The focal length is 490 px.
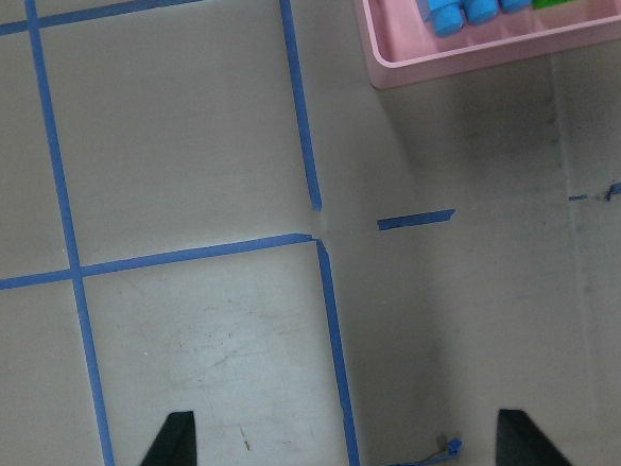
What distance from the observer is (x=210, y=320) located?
0.477 metres

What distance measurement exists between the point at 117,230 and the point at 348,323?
0.240 metres

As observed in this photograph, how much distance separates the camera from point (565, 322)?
0.472 meters

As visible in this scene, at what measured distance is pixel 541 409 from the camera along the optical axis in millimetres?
475

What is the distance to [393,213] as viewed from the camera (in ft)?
1.541

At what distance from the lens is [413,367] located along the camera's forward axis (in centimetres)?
47.5

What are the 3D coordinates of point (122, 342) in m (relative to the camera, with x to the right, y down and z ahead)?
(-0.183, 0.107, 0.479)

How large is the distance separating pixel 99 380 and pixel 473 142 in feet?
1.406

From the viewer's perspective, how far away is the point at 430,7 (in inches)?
16.78

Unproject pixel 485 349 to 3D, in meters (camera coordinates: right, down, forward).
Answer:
(0.169, 0.113, 0.474)

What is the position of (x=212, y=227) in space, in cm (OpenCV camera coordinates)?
(-9.4, -0.5, 47.3)

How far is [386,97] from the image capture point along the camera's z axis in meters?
0.465

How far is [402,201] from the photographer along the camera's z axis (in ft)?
1.539

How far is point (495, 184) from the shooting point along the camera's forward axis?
1.533 feet

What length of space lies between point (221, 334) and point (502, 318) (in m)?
0.272

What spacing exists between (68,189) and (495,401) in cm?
46.0

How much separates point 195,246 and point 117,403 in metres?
0.174

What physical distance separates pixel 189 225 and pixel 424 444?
31.2 cm
